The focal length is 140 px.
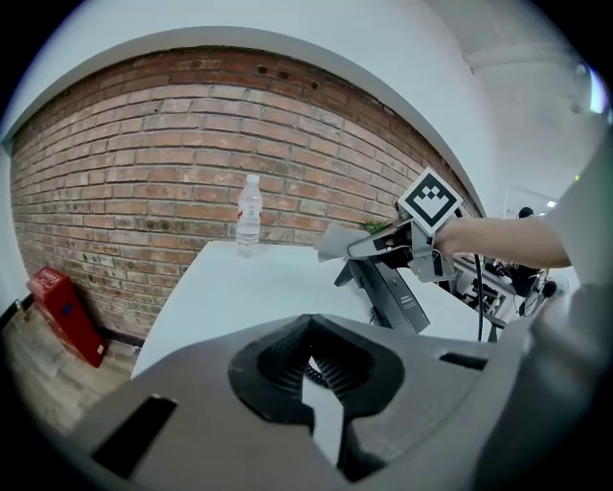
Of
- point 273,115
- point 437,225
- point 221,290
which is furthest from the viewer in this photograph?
point 273,115

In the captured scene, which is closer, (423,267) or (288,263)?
(423,267)

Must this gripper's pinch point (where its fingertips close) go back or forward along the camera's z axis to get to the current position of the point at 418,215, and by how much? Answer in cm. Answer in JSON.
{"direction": "forward", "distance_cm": 5.0}

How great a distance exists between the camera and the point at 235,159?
40.1 centimetres

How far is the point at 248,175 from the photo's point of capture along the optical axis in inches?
13.33

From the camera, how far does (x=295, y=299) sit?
286 millimetres

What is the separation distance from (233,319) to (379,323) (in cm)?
24.9

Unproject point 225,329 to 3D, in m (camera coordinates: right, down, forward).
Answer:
(-0.123, 0.127, 0.182)

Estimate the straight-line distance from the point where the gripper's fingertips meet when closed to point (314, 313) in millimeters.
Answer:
167

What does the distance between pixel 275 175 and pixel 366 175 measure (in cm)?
38.8

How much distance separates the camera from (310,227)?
0.57m

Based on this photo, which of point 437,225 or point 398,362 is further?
point 437,225

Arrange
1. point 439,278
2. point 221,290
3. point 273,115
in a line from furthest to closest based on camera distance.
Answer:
1. point 273,115
2. point 221,290
3. point 439,278

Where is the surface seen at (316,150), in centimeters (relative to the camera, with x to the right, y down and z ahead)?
(3.1, -34.5, 47.2)

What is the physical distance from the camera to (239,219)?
0.35 metres

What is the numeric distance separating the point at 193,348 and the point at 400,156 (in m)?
0.90

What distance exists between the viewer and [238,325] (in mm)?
196

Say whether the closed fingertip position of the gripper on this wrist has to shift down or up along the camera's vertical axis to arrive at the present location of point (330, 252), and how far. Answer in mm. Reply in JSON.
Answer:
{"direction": "up", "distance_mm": 37}

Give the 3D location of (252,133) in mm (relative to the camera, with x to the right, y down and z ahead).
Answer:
(-181, -362, 387)

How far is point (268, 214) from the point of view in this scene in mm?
502

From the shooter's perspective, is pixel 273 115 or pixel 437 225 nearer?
pixel 437 225

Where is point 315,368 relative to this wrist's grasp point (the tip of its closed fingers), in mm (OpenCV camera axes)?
(2, 107, 44)

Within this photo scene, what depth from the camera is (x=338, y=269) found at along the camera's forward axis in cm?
45.4

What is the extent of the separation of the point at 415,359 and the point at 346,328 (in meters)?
0.05

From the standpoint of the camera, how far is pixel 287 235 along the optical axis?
55.4 cm

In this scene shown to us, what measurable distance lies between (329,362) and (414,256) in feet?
0.58

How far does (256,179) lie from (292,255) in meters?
0.26
